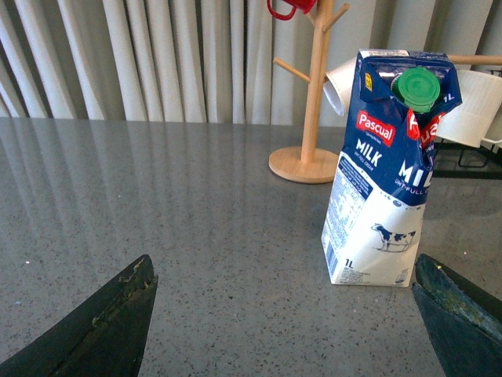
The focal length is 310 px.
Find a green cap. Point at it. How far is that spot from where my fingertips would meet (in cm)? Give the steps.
Where the fingertips would meet: at (278, 259), depth ≈ 10.2 cm
Green cap: at (417, 86), depth ≈ 21.8 cm
Forward = object depth − fingertip depth = 21.8 − 10.2 = 11.6 cm
Right of the fingertips ≈ 10.8 cm
Down from the fingertips ≈ -9.6 cm
Distance = √(forward² + right² + down²) = √(11.6² + 10.8² + (-9.6)²) = 18.5 cm
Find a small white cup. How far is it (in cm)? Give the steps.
Position in the image: (464, 126)
Opposite edges: (467, 144), (485, 73)
Span in the image = √((485 − 467)² + (144 − 73)²) = 73 px
Actual span ≈ 9.9 cm
Depth = focal length × actual span / span in the image = 310 × 9.9 / 73 = 42.0 cm
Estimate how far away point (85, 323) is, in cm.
6.8
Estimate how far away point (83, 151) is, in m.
0.575
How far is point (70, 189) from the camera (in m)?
0.448
